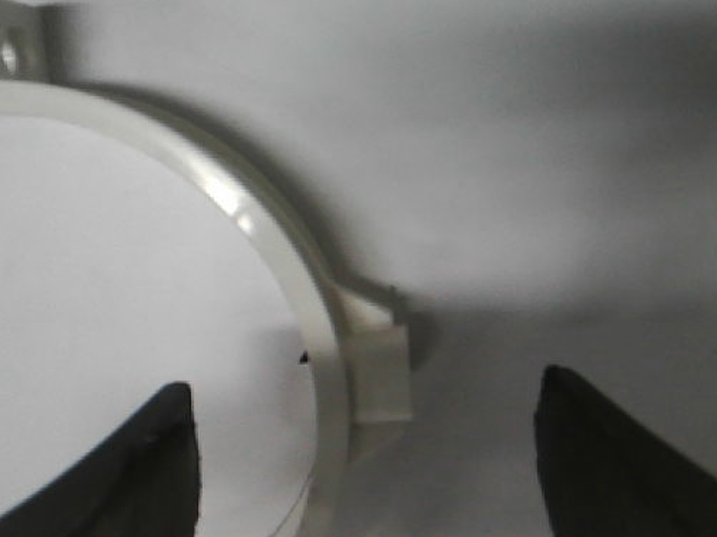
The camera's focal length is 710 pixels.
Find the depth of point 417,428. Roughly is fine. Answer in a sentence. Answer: The depth is 15cm.
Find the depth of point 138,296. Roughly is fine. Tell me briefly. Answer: Somewhere near 15cm.
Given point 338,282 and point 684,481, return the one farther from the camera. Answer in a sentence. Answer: It's point 338,282.
